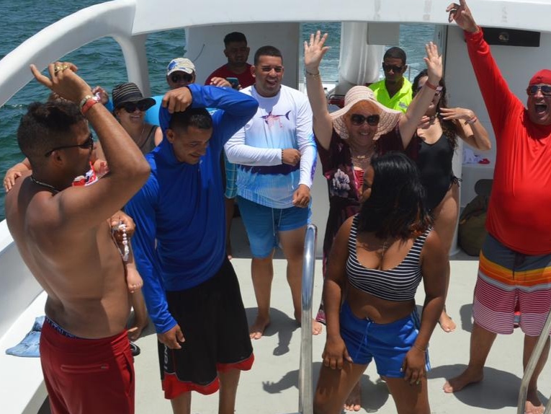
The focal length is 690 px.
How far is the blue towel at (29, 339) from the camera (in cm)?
316.8
